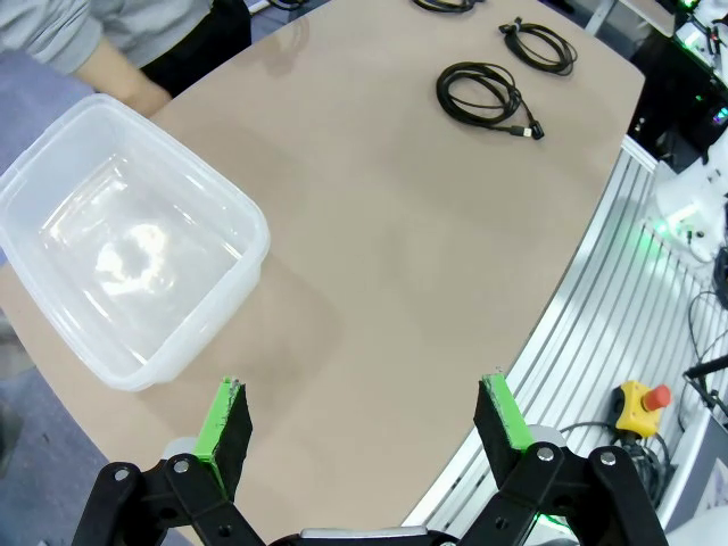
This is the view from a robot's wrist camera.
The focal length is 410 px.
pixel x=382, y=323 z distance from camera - 17.8 in
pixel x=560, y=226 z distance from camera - 20.8 in
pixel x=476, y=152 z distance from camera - 21.9 in
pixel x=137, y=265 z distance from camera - 17.2 in
